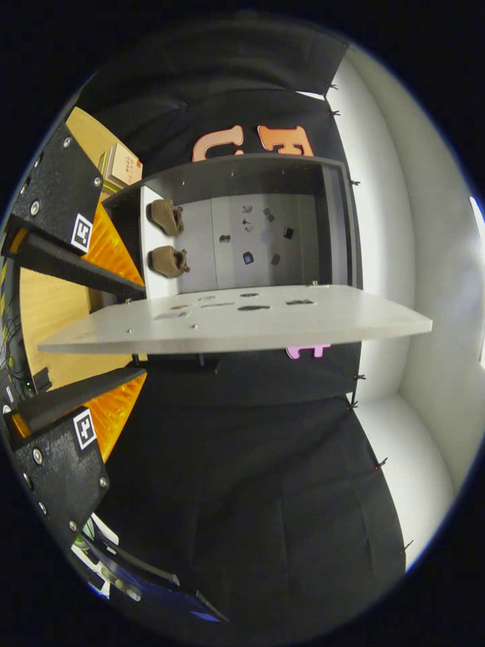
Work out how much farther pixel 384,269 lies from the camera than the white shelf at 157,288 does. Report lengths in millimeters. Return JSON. {"answer_mm": 492}
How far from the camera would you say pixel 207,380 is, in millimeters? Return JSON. {"answer_mm": 1138}
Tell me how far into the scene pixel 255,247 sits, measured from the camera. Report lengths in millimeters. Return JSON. {"answer_mm": 755}
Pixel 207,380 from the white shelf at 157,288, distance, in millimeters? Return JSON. {"answer_mm": 707}
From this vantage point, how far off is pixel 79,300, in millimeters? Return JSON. {"answer_mm": 498}
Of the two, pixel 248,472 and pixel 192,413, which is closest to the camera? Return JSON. {"answer": "pixel 248,472"}
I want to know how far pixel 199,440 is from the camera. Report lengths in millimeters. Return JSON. {"answer_mm": 1014}
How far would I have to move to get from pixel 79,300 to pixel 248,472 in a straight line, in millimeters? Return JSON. {"answer_mm": 1040}
